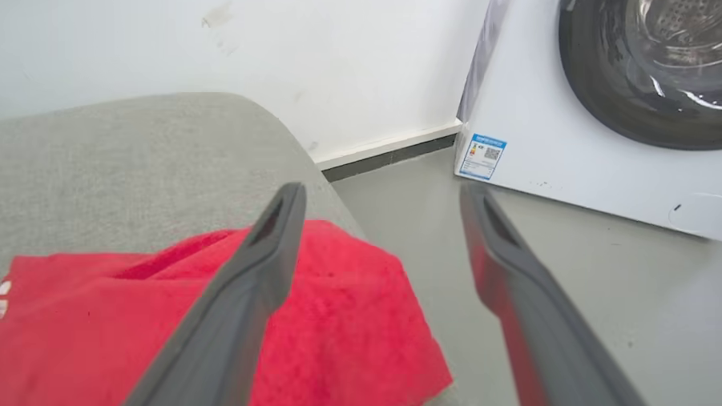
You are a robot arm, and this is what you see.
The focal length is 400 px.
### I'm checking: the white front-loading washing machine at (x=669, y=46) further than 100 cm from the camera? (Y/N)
N

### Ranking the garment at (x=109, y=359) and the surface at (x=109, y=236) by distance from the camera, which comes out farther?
surface at (x=109, y=236)

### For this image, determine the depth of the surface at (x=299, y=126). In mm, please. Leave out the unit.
689

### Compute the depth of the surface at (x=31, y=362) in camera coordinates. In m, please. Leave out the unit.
0.18

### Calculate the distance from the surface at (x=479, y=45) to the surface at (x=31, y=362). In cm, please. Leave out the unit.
77

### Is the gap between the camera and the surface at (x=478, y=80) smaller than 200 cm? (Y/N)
Y

